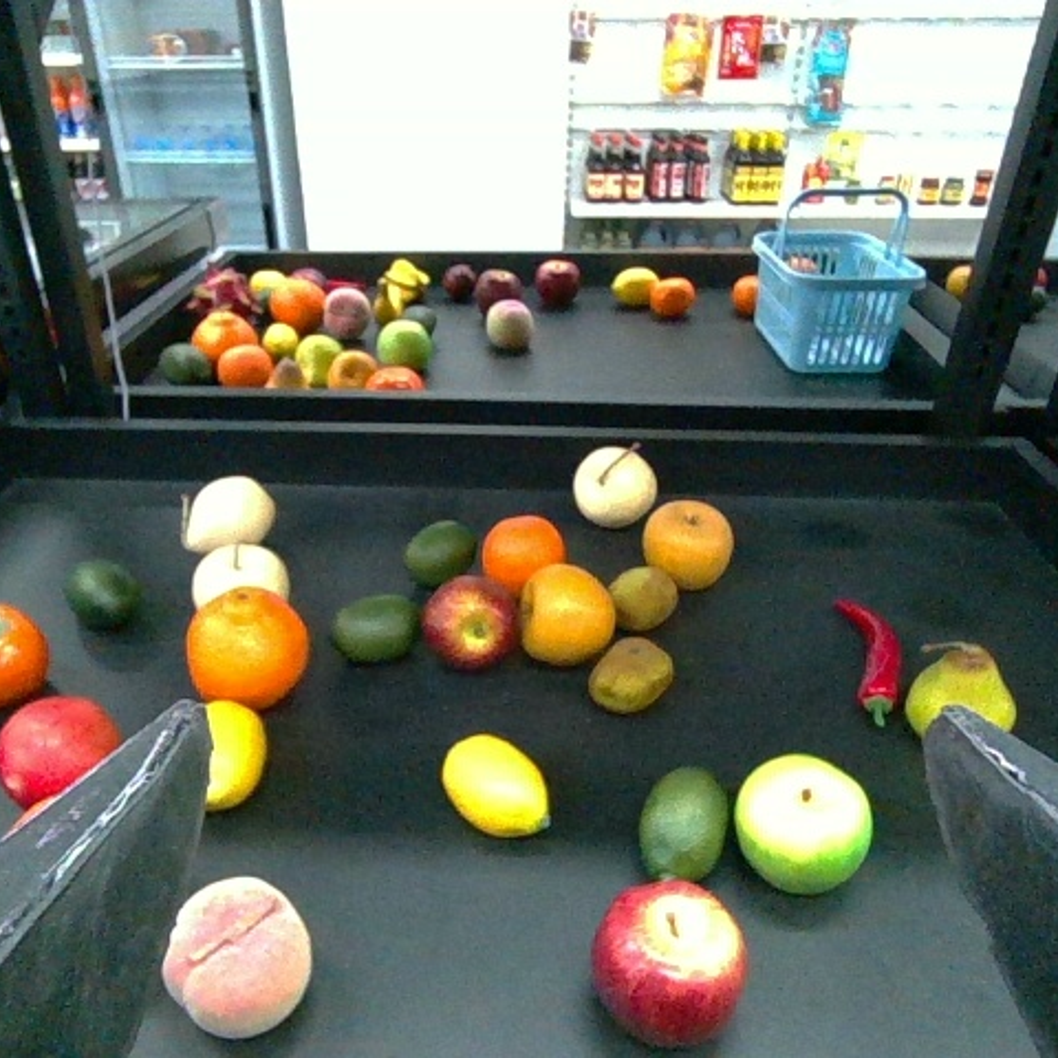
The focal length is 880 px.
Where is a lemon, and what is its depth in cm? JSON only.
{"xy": [494, 785], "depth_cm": 60.2}
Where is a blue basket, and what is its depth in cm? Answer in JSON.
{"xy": [840, 298], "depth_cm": 130.9}
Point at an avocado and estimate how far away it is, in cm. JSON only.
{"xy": [686, 823], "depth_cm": 56.8}
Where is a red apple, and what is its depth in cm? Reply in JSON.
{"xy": [666, 962], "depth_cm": 46.5}
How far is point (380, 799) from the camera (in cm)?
64.0
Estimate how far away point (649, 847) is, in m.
0.574
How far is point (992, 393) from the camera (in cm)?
100.3
